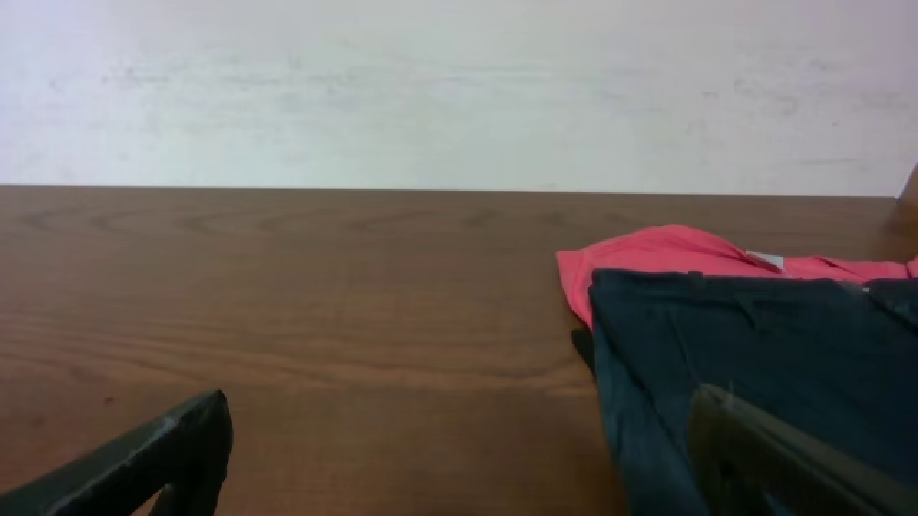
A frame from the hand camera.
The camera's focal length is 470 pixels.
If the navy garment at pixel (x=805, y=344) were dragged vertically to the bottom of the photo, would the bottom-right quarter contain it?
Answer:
yes
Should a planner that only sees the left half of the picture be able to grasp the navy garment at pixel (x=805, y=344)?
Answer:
no
